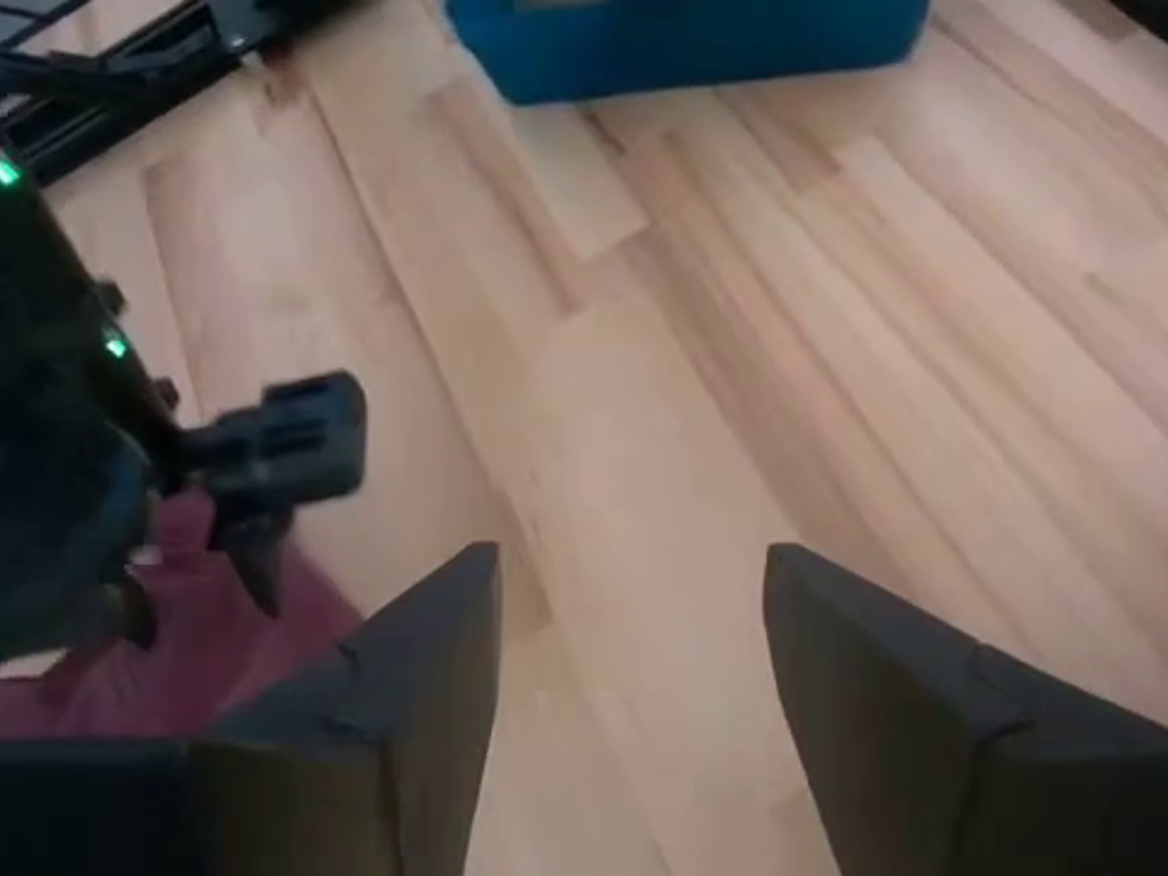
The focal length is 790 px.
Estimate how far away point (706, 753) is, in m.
0.310
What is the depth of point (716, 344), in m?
0.378
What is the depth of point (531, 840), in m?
0.314
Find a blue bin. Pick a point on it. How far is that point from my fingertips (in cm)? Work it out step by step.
Where the fingertips would meet: pixel (643, 577), depth ≈ 10.9 cm
Blue bin: pixel (597, 49), depth ≈ 42.5 cm
Forward = object depth - fingertip depth = 42.5 - 10.9 = 31.6 cm
Right of the fingertips ≈ 0.6 cm
Down from the fingertips ≈ -23.2 cm
Total distance = √(forward² + right² + down²) = √(31.6² + 0.6² + (-23.2)²) = 39.2 cm
